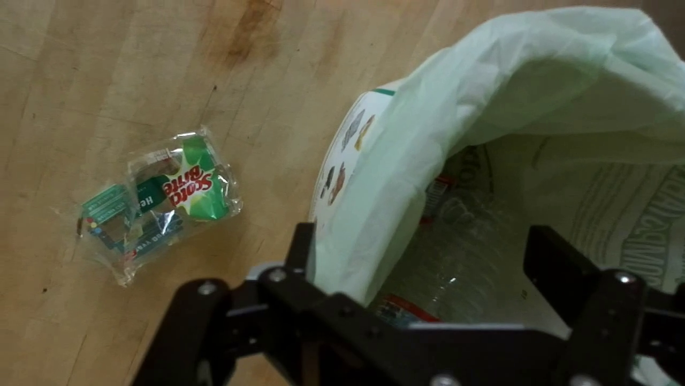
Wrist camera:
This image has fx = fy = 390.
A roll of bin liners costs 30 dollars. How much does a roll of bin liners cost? A roll of bin liners costs 30 dollars.
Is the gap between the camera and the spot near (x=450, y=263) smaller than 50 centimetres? yes
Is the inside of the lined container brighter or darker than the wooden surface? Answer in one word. Darker
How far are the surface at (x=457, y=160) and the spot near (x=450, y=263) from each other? about 9.0 centimetres
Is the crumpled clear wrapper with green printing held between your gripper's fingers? No, the wrapper is lying on the wooden surface.
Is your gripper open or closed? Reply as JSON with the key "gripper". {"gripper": "open"}
